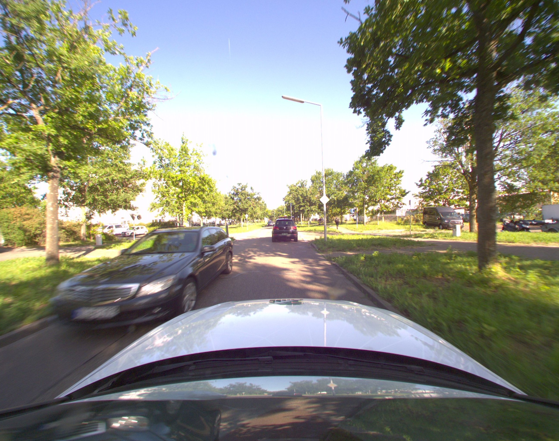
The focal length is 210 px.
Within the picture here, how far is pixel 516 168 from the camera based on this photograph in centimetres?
1140

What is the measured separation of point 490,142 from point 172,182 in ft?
53.3

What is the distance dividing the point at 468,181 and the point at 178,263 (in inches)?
656

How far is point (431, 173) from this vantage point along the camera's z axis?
1568cm

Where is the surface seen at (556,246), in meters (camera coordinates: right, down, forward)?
(10.23, 0.99, 7.84)

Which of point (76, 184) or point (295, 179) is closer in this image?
point (76, 184)

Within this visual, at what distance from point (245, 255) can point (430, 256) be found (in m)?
6.88

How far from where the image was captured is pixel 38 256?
967cm

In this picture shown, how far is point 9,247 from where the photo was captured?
14780mm

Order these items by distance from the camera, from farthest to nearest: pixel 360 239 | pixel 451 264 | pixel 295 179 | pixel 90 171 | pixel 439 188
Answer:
pixel 295 179
pixel 439 188
pixel 360 239
pixel 90 171
pixel 451 264

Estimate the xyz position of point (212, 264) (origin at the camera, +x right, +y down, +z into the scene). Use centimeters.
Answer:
(-156, 98, 463)

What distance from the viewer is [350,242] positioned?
11102mm

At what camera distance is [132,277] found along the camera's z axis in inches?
138

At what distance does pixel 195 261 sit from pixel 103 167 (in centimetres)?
762

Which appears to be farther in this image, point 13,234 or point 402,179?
point 402,179

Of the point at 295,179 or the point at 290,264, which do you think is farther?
the point at 295,179

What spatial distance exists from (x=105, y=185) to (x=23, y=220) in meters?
5.28

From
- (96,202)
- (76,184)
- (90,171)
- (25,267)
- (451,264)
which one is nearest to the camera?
(451,264)

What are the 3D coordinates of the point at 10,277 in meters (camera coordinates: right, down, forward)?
(-6.87, 1.46, 5.26)

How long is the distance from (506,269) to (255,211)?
50.1 m

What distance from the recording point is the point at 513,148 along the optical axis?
10315 mm

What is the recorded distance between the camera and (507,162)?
10642 millimetres

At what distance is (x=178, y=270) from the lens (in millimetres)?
3668
